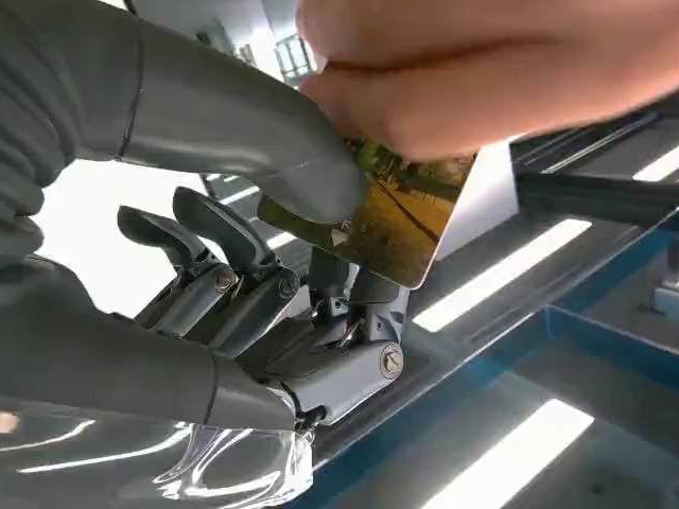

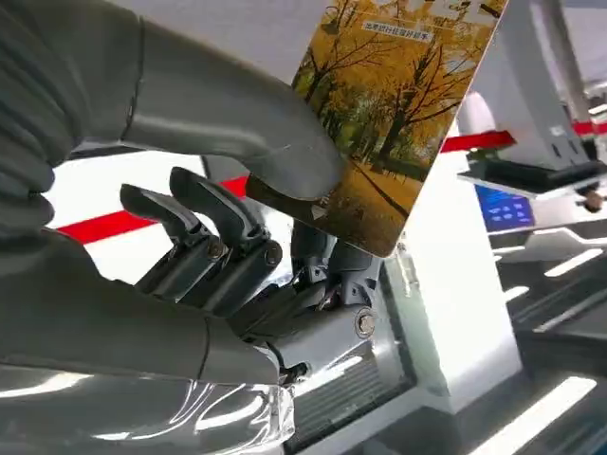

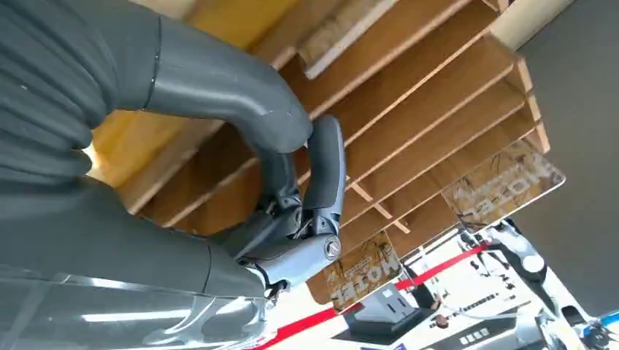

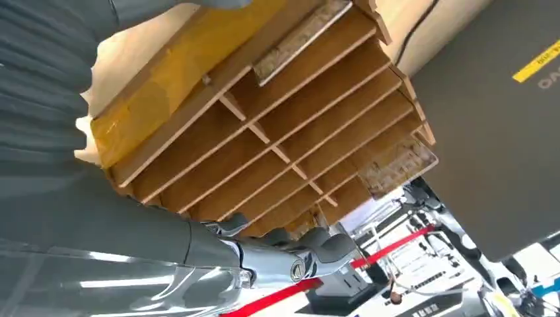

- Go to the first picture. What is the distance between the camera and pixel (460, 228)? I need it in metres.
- Roughly 3.47 meters
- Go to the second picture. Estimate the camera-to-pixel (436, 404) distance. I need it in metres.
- Roughly 3.35 meters
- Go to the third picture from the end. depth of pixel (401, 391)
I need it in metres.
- Roughly 3.47 meters
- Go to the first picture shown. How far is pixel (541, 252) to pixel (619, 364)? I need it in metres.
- Roughly 0.97 meters
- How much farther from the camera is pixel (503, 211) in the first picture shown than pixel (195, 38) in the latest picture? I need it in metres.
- 3.45 meters
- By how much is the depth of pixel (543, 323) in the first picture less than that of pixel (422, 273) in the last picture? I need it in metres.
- 3.14 meters
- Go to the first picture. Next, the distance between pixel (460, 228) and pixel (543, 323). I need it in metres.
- Roughly 1.38 meters
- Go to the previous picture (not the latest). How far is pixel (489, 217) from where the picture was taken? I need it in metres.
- Roughly 0.18 meters
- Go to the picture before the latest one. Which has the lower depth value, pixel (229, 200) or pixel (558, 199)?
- Pixel (229, 200)
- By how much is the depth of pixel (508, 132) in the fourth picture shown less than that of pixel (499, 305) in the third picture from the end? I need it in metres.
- 3.22 meters
